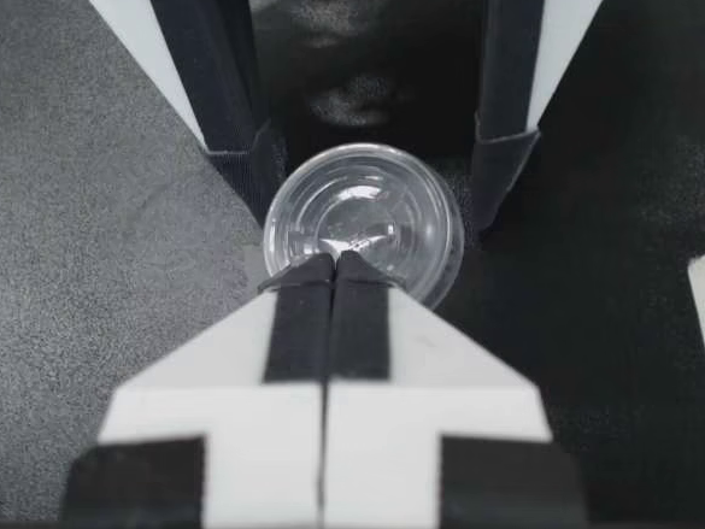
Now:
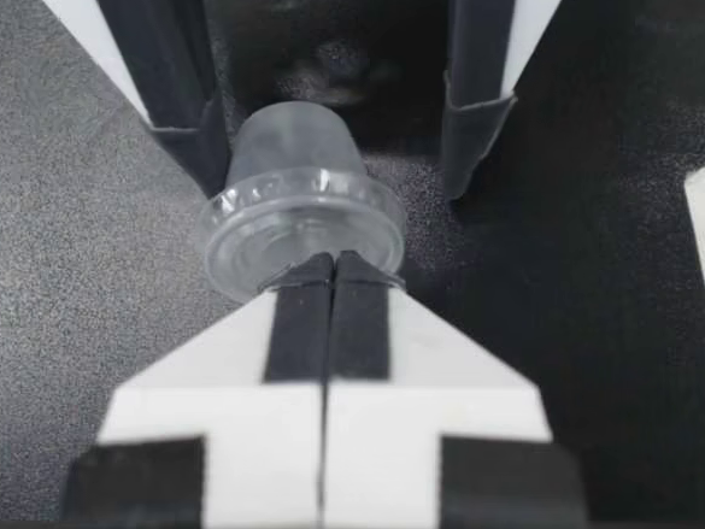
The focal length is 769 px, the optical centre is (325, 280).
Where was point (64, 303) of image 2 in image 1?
[103, 369]
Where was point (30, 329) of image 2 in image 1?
[70, 393]
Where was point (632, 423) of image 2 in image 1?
[642, 494]
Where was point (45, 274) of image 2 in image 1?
[85, 341]
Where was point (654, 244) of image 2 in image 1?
[661, 323]
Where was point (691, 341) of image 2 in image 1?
[697, 417]
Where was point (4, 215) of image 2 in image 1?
[47, 284]
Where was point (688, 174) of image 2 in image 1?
[692, 260]
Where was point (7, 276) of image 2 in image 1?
[49, 343]
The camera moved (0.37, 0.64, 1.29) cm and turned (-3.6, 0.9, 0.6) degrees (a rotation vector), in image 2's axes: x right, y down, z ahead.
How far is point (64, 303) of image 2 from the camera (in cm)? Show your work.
Match in image 1: (103, 369)
Lens distortion: small
Without the rotation = (103, 369) rotated by (3.6, -0.9, -0.6) degrees = (92, 323)
Parallax in x = 92 - 64 = 28 px
Pixels from centre = 92 - 325 = -233 px
Depth = (focal length × move right - pixels from centre × move ahead) / parallax = (769 × 0.37 - (-233) × 1.29) / 28 = (284.53 - (-300.57)) / 28 = 585.1 / 28 = 20.9 cm
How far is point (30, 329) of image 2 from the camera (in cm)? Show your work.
Match in image 1: (70, 393)
Lens distortion: small
Without the rotation = (70, 393) rotated by (3.6, -0.9, -0.6) degrees = (59, 347)
Parallax in x = 59 - 30 = 29 px
Pixels from centre = 59 - 325 = -266 px
Depth = (focal length × move right - pixels from centre × move ahead) / parallax = (769 × 0.37 - (-266) × 1.29) / 29 = (284.53 - (-343.14)) / 29 = 627.67 / 29 = 21.6 cm
